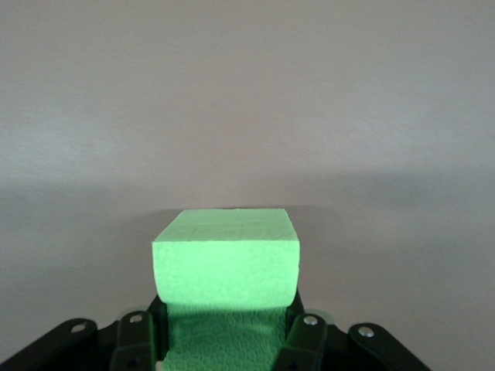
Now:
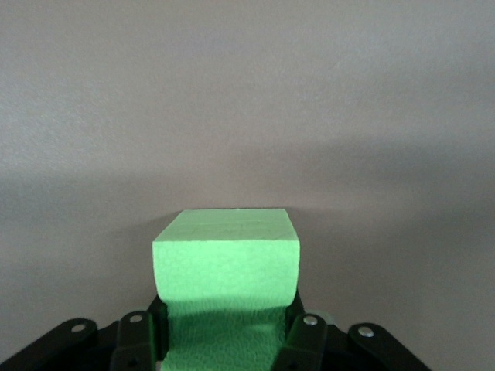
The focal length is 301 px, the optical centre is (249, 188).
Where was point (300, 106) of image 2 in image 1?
[442, 243]
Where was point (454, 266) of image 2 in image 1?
out of view
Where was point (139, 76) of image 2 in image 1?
[330, 218]
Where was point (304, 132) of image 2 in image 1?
[444, 263]
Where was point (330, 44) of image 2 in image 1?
[468, 199]
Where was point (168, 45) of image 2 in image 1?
[353, 197]
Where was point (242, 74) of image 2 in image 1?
[403, 219]
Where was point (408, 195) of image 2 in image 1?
out of view
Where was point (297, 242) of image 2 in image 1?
moved
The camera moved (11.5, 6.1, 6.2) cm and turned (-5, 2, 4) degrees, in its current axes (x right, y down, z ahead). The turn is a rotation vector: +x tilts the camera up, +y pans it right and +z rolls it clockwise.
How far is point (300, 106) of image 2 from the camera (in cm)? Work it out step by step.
Same point in image 1: (442, 243)
Lens distortion: small
Without the rotation = (442, 243) rotated by (5, -2, -4) degrees = (428, 203)
Shift in x = 428 − 300 = 128 px
Pixels from centre = 428 − 249 = 179 px
Depth = (focal length × move right − pixels from centre × move ahead) / shift = (301 × 11.5 − 179 × 6.2) / 128 = (3461.5 − 1109.8) / 128 = 2351.7 / 128 = 18.4 cm
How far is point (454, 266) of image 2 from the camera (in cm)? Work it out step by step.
Same point in image 1: out of view, so can't triangulate
Depth by eye ≈ 20.5 cm
